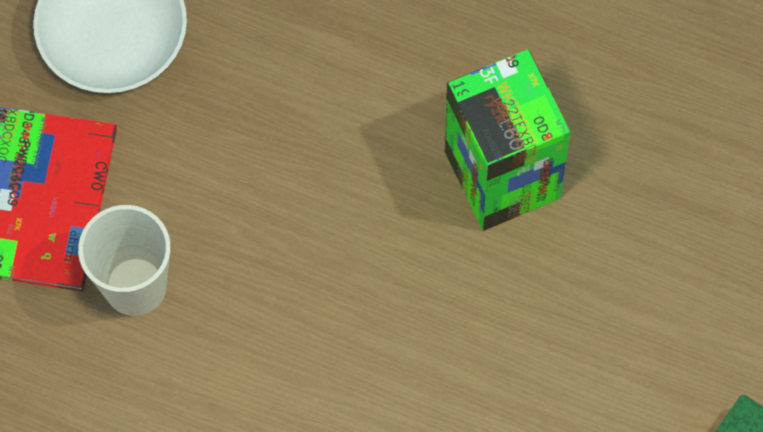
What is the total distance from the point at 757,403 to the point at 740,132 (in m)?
0.225

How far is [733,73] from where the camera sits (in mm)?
2126

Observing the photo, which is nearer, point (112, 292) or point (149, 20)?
point (112, 292)

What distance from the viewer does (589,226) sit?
2.086m

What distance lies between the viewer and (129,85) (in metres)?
2.093

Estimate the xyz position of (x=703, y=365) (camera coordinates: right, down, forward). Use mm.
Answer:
(235, 110, 2048)

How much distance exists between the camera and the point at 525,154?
196.8 cm

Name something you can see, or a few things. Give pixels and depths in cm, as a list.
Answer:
- box (506, 139): 196.2 cm
- bowl (109, 40): 213.6 cm

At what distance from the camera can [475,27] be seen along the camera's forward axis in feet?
7.025

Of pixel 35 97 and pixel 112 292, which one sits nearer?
pixel 112 292

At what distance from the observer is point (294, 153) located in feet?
6.916

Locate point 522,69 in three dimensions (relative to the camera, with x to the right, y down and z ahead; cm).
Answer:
(10.0, -10.3, 198.0)

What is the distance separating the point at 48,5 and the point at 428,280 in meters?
0.358

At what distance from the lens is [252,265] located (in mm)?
2078

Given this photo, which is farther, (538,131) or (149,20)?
(149,20)

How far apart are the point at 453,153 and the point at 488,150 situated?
0.115 meters

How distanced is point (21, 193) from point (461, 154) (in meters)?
0.332

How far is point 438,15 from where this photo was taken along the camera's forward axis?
2145 millimetres
